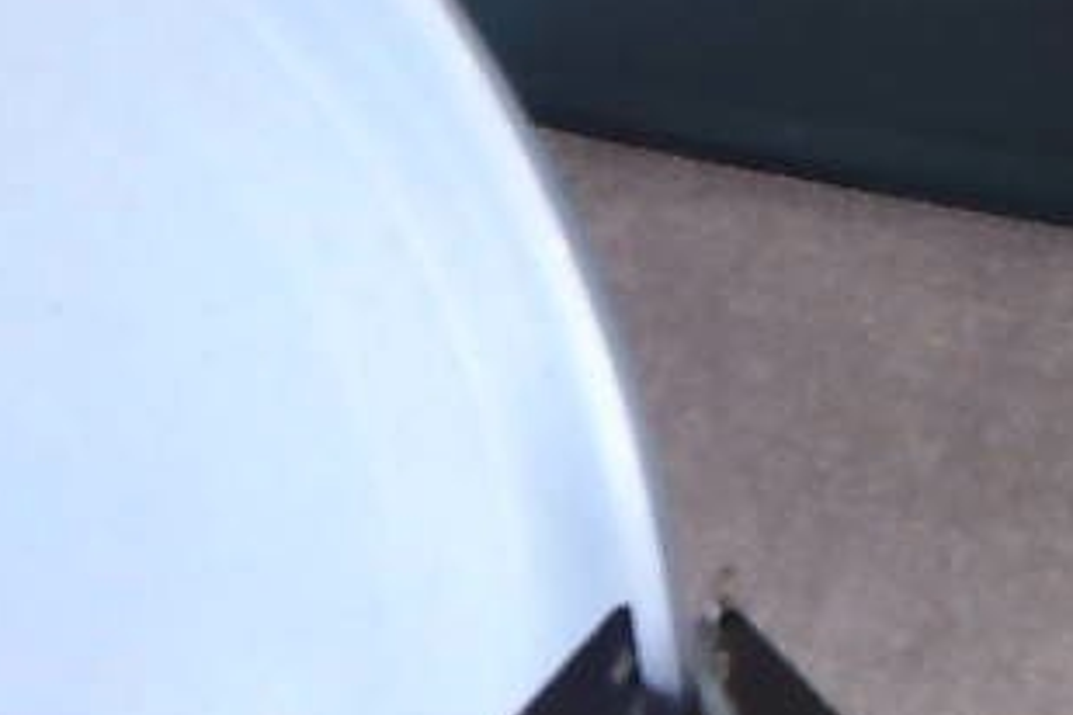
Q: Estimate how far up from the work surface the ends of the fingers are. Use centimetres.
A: 21.1
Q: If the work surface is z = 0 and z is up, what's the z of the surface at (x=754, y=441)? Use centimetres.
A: 0.0
